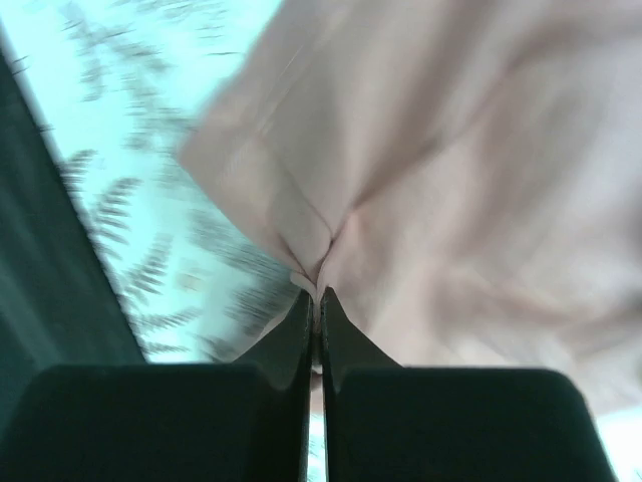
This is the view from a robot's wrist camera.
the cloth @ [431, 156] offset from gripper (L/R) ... 41 mm to the right
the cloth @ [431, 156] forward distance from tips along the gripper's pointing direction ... 33 mm
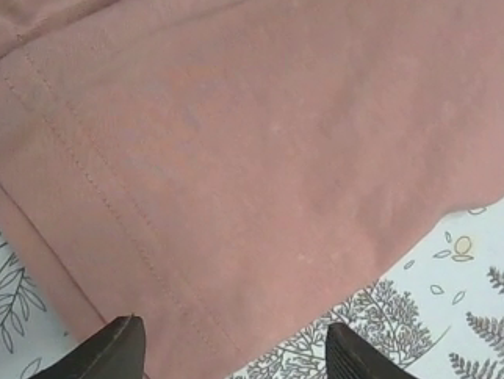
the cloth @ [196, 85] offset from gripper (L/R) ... 10 mm to the left
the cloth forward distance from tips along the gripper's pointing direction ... 69 mm
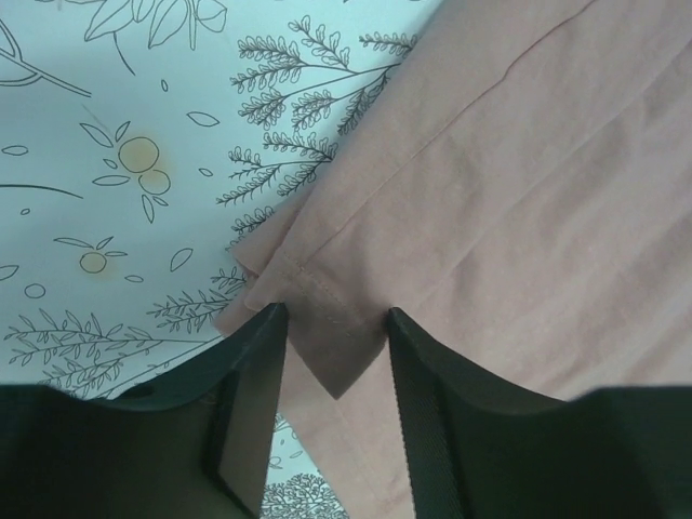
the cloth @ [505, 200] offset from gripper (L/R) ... 69 mm to the right
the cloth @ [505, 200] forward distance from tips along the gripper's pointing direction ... 48 mm
